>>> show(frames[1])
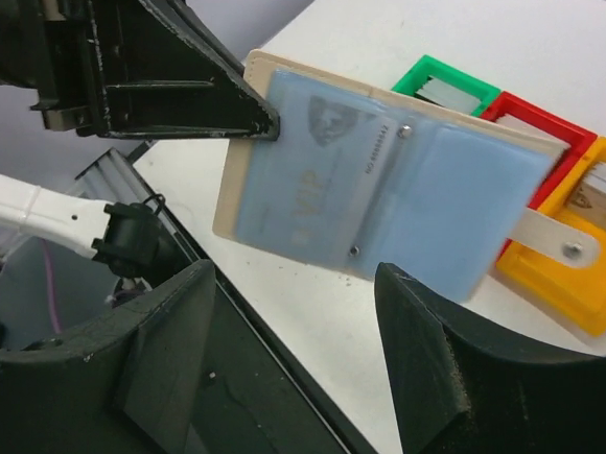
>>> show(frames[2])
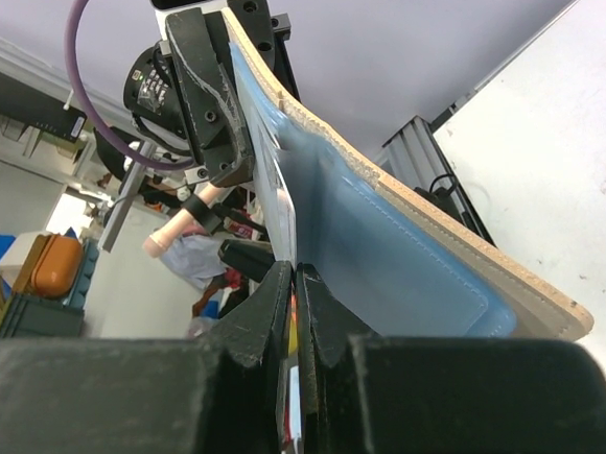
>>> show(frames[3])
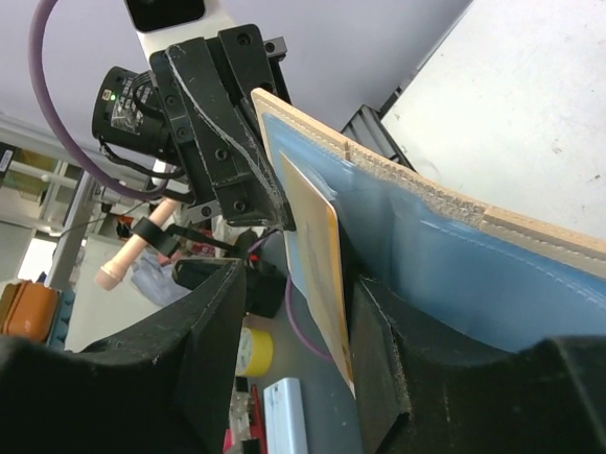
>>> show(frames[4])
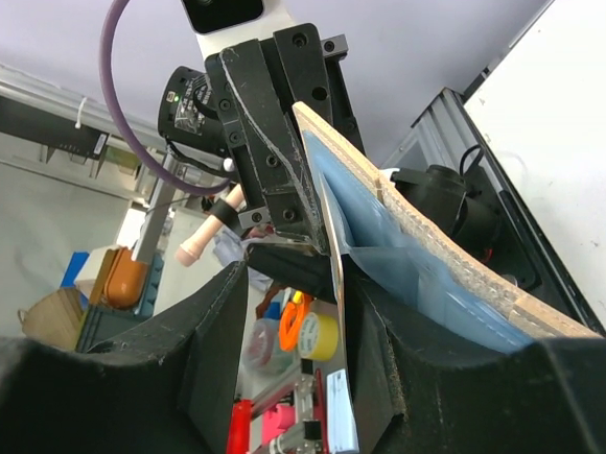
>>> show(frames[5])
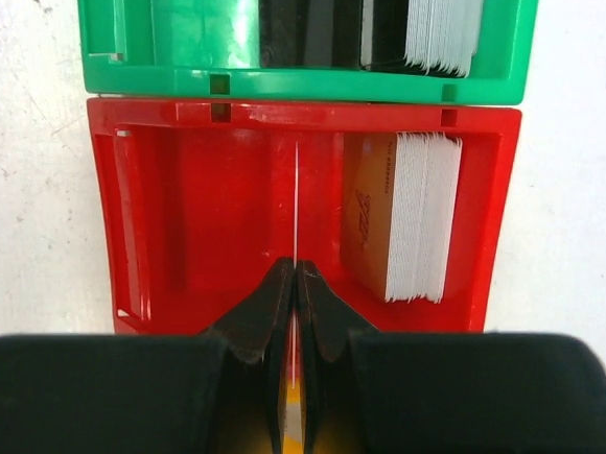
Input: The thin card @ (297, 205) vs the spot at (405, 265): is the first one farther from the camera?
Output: yes
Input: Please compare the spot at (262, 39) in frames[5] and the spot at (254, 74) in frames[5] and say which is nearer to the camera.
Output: Pretty sure it's the spot at (254, 74) in frames[5].
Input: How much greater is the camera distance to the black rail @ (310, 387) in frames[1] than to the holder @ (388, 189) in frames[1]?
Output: Approximately 306 millimetres.
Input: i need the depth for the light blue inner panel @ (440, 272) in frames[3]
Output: It's 126 millimetres away.
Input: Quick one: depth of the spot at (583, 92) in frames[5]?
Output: 260 millimetres, roughly.
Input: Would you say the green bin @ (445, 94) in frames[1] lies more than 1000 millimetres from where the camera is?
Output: no
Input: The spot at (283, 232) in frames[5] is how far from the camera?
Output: The camera is 243 millimetres from the spot at (283, 232) in frames[5].
